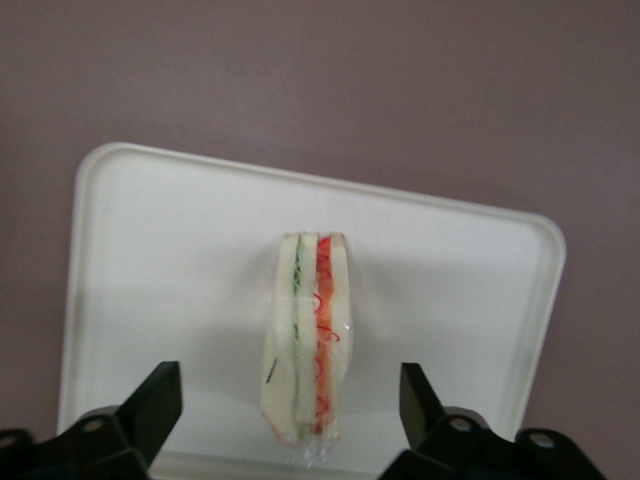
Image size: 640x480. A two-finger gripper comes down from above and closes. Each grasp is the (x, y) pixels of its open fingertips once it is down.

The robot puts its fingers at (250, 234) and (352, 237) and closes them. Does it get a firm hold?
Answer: No

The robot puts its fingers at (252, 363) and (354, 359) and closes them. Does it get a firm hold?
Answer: Yes

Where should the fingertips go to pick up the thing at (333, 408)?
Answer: [[252, 335], [358, 343]]

